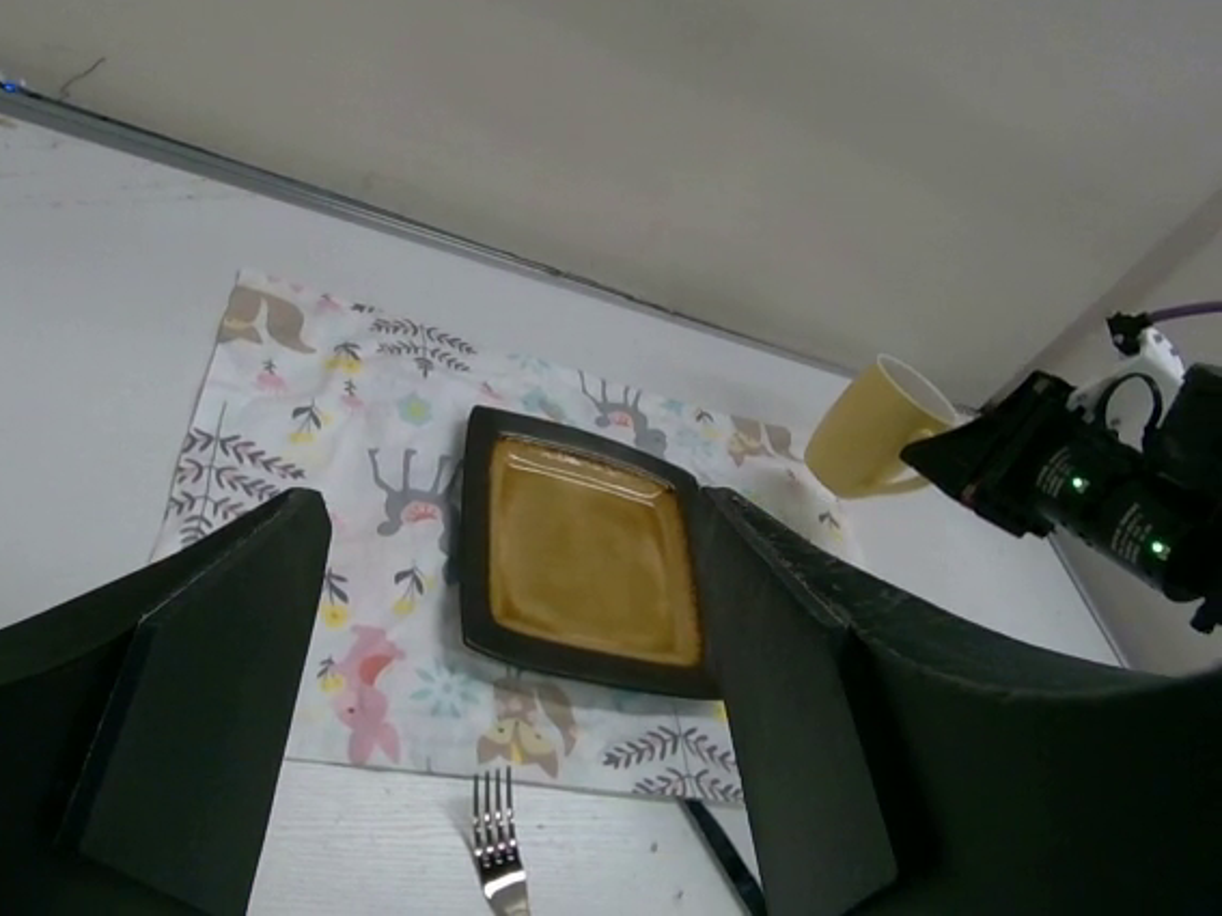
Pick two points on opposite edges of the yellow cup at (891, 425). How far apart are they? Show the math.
Real span ≈ 11.5 cm
Opposite edges: (844, 496), (923, 378)
Span in pixels = √((923 − 844)² + (496 − 378)²) = 142 px
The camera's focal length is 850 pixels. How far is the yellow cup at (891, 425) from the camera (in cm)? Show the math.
Distance from the camera = focal length × real span ÷ span in pixels = 850 × 11.5 ÷ 142 = 68.8 cm
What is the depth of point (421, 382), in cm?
62.5
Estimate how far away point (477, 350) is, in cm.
67.9
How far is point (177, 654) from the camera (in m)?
0.090
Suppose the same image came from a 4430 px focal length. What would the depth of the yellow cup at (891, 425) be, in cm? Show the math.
Distance from the camera = focal length × real span ÷ span in pixels = 4430 × 11.5 ÷ 142 = 358.8 cm
